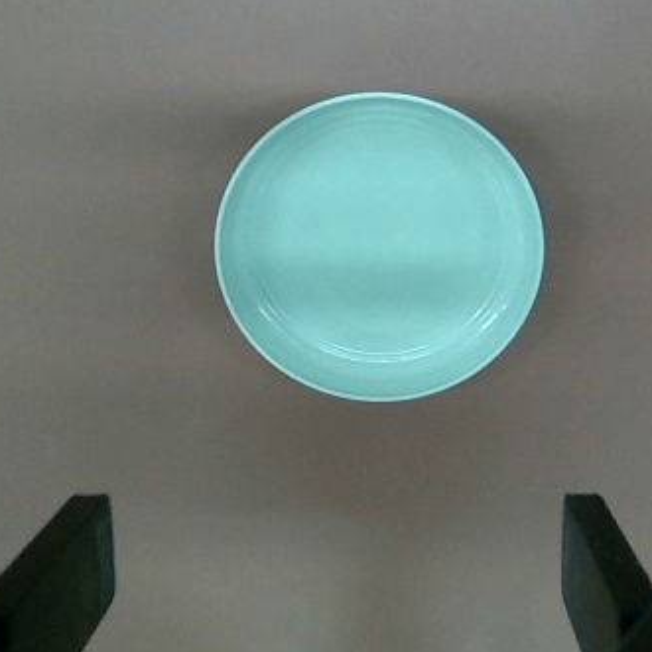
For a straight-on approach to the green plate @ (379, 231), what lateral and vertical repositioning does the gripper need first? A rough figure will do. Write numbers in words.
Zero inches to the right, one inch up
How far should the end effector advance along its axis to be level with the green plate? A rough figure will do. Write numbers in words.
Thirteen inches
